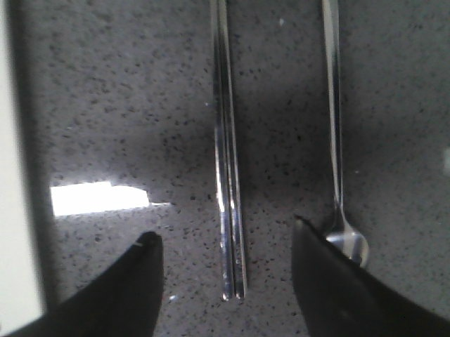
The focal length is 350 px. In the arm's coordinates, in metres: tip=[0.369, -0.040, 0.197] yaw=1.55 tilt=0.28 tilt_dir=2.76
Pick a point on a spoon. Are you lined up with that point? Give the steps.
Spoon: at (342, 235)
Going straight down, the gripper lands at: (216, 206)
Gap right in the image ~ 0.071 m
Gap up in the image ~ -0.021 m
Image right, in the arm's axes = (cos(yaw), sin(yaw)) = (cos(1.55), sin(1.55)) = (0.021, 1.000)
Image up, in the arm's axes = (-sin(yaw), cos(yaw)) = (-1.000, 0.021)
Move = gap right * image right + gap up * image up = 0.071 * (0.021, 1.000) + (-0.021) * (-1.000, 0.021) = (0.022, 0.071) m
New position = tip + move = (0.369, -0.040) + (0.022, 0.071) = (0.391, 0.031) m
Length of the move = sqrt(0.022**2 + 0.071**2) = 0.074 m
Lined up (within 0.02 m)? 0.074 >= 0.02, so no
